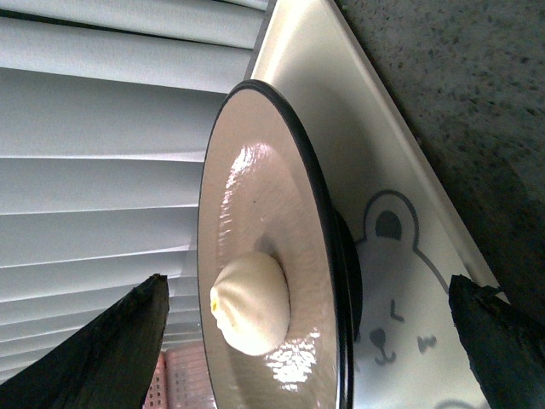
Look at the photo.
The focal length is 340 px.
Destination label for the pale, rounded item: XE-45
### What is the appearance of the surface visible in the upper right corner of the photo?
The surface is dark grey and speckled, resembling stone.

### is the spot at (513,342) more distant from the lens than the bun near (252,302)
Write 1 for yes and 0 for no.
0

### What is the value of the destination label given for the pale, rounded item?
The destination label for the pale, rounded item is XE-45.

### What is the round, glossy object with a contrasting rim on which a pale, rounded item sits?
The object is a plate.

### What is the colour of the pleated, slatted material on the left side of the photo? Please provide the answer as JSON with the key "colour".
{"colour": "white"}

### Distance of the spot at (250,260) relative to the spot at (371,31) (centimeters)? Just the number.
13.4

